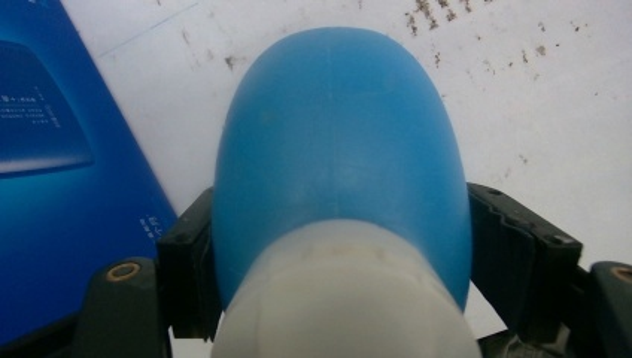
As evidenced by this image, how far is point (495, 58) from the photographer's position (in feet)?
0.660

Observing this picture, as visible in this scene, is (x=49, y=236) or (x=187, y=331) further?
(x=49, y=236)

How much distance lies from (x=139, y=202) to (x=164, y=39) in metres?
0.106

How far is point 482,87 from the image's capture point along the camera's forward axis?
20.5cm

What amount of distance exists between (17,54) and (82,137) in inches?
1.85

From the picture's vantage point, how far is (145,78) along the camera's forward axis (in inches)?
8.41

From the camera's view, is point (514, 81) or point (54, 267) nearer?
point (54, 267)

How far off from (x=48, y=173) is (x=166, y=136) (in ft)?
0.259

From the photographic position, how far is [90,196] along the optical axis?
169 mm

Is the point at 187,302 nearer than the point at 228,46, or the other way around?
the point at 187,302

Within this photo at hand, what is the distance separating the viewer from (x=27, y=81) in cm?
15.8

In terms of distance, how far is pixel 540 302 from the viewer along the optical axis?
71mm

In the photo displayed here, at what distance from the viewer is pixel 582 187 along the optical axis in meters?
0.216

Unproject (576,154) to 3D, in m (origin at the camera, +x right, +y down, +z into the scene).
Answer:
(0.173, -0.016, 0.212)

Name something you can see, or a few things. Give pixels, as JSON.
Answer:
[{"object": "blue bottle", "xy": [339, 142]}]

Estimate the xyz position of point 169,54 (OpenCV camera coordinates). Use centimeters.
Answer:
(-9.5, -8.1, 21.0)

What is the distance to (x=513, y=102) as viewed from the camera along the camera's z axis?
20.6 centimetres

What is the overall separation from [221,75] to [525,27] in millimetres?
193
